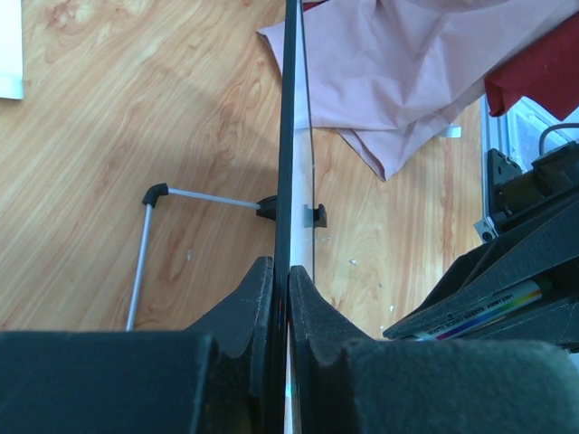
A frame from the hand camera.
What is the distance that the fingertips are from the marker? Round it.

4 inches

